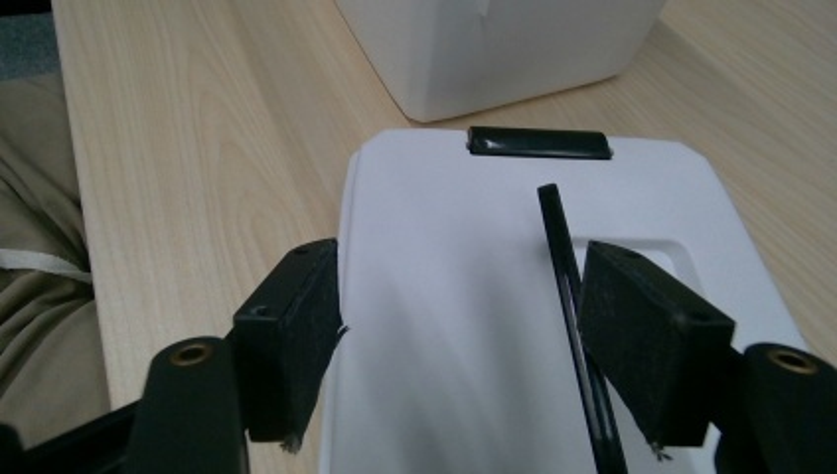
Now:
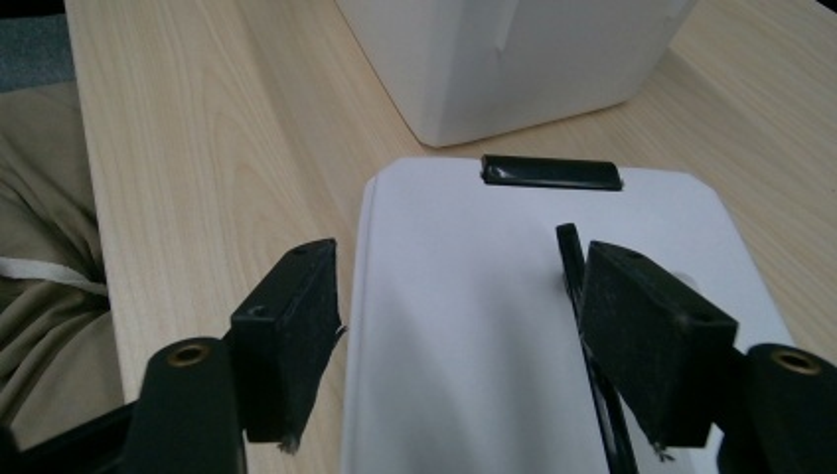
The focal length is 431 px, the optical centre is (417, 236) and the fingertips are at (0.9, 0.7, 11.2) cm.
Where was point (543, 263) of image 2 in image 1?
[527, 230]
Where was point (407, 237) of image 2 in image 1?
[390, 208]
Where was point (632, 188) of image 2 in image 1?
[622, 157]
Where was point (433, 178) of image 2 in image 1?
[417, 150]
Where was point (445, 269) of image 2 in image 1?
[428, 240]
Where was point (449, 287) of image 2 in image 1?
[432, 258]
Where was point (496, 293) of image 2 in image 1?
[479, 264]
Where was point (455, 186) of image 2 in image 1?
[440, 158]
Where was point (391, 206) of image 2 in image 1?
[374, 177]
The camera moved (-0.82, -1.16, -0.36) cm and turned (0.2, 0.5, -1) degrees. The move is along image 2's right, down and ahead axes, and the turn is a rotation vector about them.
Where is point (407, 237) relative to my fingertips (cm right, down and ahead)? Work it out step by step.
In image 1: (390, 208)
Lens distortion: small
Without the rotation = (390, 208) rotated by (-0.2, -0.5, 1) degrees = (387, 209)
Disparity in y = 209 - 237 = -28 px
Pixels from centre = 209 - 236 = -27 px
Depth = (focal length × move down - pixels from centre × move ahead) / disparity = (431 × (-1.16) - (-27) × (-0.36)) / (-28) = (-499.96 - 9.72) / (-28) = -509.68 / (-28) = 18.2 cm
Right of the camera = (x - centre x) × depth / focal length = (407 - 417) × 18.2 / 431 = -0.4 cm
Down from the camera = (y - centre y) × depth / focal length = (237 - 236) × 18.2 / 431 = 0.0 cm
Offset = (right, down, depth) - fingertips = (-0.4, 0.0, 18.2) - (0.9, 0.7, 11.2) = (-1.3, -0.7, 7.0) cm
Is that point where the fingertips would close? no
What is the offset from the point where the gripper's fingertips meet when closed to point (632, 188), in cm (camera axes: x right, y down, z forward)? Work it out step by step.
In image 1: (622, 157)
Lens distortion: small
Without the rotation = (622, 157) rotated by (-0.2, -0.5, 1) degrees = (619, 162)
Disparity in y = 162 - 188 = -26 px
Pixels from centre = 162 - 236 = -74 px
Depth = (focal length × move down - pixels from centre × move ahead) / disparity = (431 × (-1.16) - (-74) × (-0.36)) / (-26) = (-499.96 - 26.64) / (-26) = -526.6 / (-26) = 20.3 cm
Right of the camera = (x - centre x) × depth / focal length = (632 - 417) × 20.3 / 431 = 10.1 cm
Down from the camera = (y - centre y) × depth / focal length = (188 - 236) × 20.3 / 431 = -2.3 cm
Offset = (right, down, depth) - fingertips = (10.1, -2.3, 20.3) - (0.9, 0.7, 11.2) = (9.2, -3.0, 9.1) cm
Is that point where the fingertips would close? no
